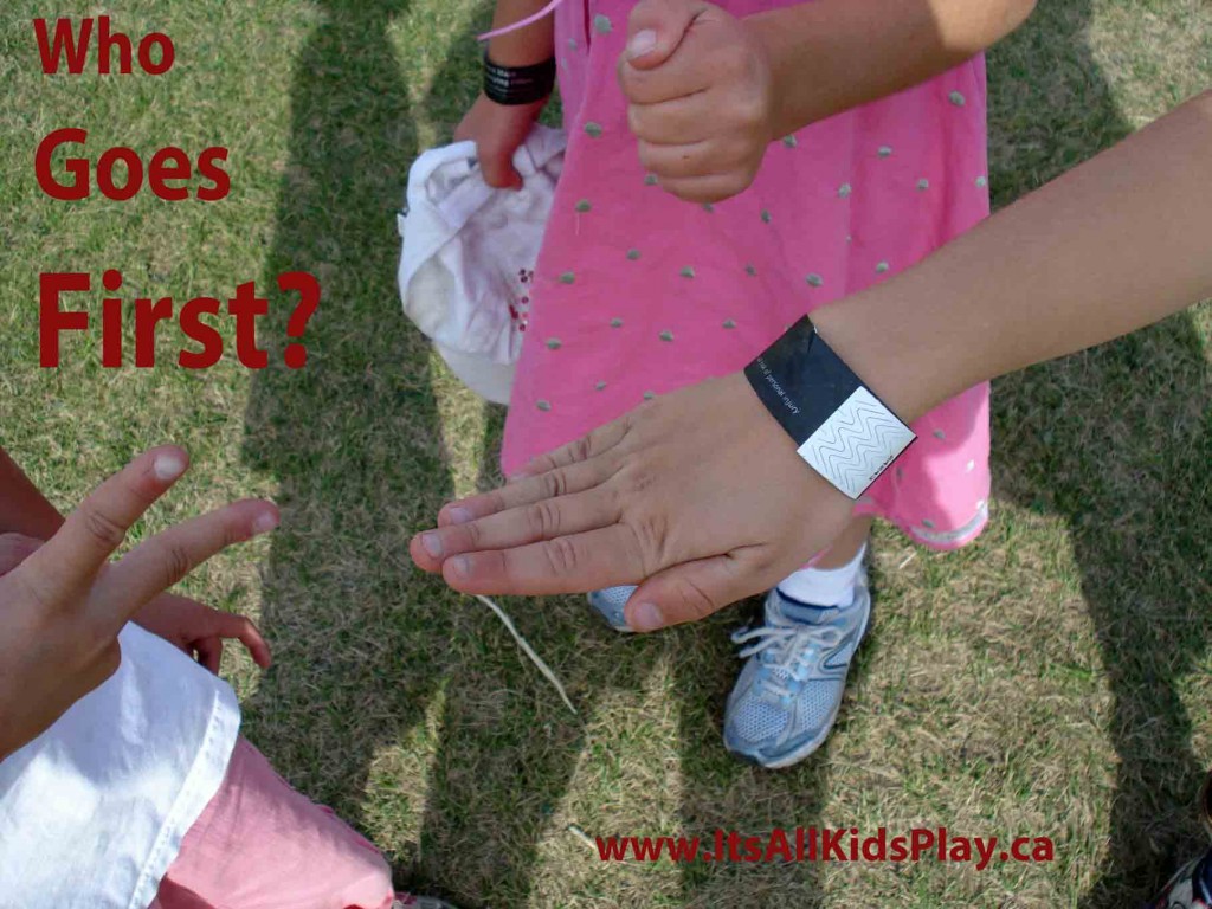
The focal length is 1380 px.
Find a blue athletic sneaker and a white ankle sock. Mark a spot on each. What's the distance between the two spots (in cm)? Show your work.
Blue athletic sneaker: at (792, 676), depth ≈ 91.6 cm
White ankle sock: at (824, 584), depth ≈ 90.0 cm
Offset across the image ≈ 6.6 cm
Depth offset = 91.6 − 90.0 = 1.6 cm
Distance = √(offset across the image² + depth offset²) = √(6.6² + 1.6²) = 6.8 cm
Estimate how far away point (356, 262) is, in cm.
112.1
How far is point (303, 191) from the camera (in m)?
1.159
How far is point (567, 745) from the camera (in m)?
0.934
